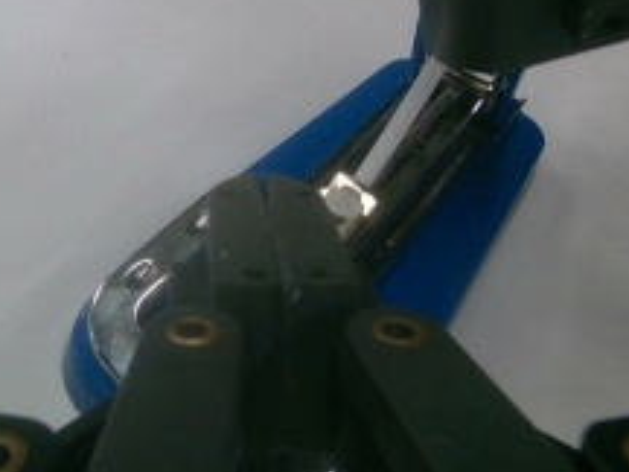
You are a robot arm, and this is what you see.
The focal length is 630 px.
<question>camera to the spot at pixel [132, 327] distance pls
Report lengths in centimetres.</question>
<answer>10.5 cm.</answer>
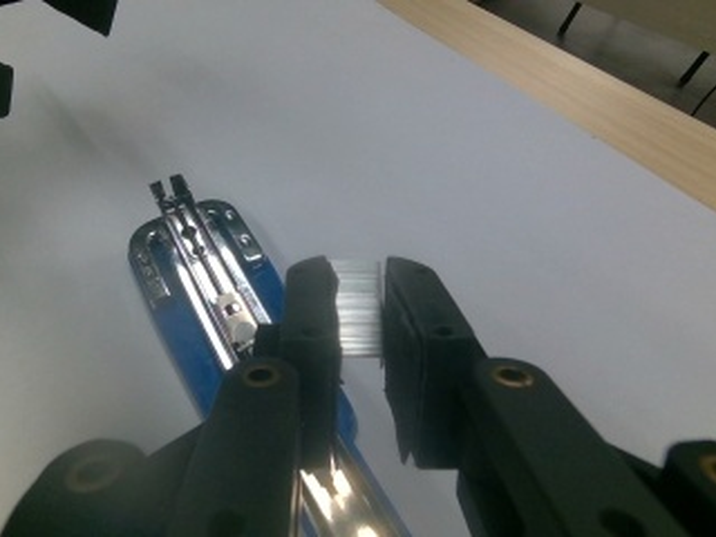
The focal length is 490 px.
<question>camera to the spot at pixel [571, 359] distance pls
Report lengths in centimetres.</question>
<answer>21.0 cm.</answer>
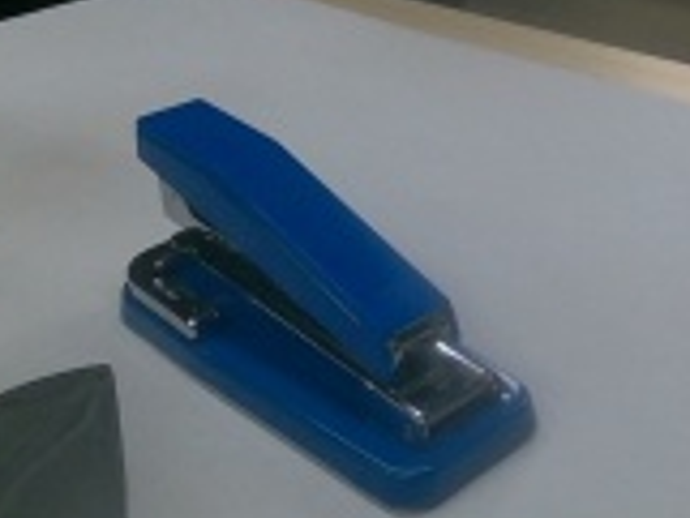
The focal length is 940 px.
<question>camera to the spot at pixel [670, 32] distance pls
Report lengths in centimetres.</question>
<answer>148.8 cm.</answer>
